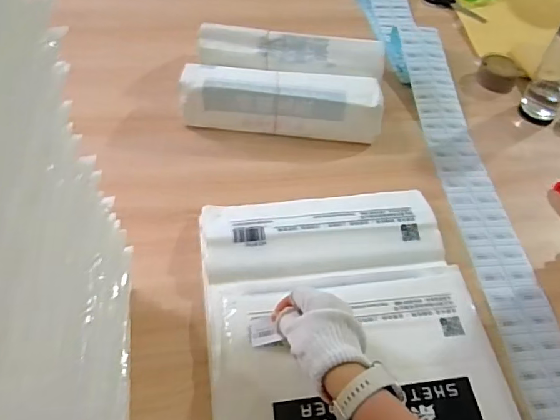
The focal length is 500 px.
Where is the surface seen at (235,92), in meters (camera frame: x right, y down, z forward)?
(-0.063, -0.170, 0.717)

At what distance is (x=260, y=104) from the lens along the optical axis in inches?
28.50

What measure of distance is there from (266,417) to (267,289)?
0.462 feet

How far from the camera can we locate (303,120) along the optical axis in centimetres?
73.4

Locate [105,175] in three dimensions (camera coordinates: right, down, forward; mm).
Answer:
(-233, -48, 684)

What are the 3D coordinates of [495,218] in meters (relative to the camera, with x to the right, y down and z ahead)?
(0.307, 0.012, 0.684)

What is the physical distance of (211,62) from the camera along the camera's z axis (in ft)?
2.581

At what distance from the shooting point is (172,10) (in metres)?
1.025

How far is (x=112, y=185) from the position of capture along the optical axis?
67.6 cm

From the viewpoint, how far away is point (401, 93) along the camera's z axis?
82.8 cm

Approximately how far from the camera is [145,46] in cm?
93.1

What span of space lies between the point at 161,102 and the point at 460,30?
61.4 cm

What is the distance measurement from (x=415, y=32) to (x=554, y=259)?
469 millimetres

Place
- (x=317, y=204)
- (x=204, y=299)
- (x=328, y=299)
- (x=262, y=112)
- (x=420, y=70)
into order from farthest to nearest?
(x=420, y=70) > (x=262, y=112) > (x=317, y=204) > (x=204, y=299) > (x=328, y=299)

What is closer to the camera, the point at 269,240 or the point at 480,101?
the point at 269,240

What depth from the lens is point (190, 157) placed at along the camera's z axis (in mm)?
731

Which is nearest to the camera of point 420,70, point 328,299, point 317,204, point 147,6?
point 328,299

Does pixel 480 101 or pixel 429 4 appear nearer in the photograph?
pixel 480 101

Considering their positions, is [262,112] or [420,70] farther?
[420,70]

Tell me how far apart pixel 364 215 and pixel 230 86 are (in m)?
0.271

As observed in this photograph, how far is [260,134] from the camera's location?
2.491 feet

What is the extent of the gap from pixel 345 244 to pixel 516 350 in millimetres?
236

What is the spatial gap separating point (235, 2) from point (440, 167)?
600 millimetres
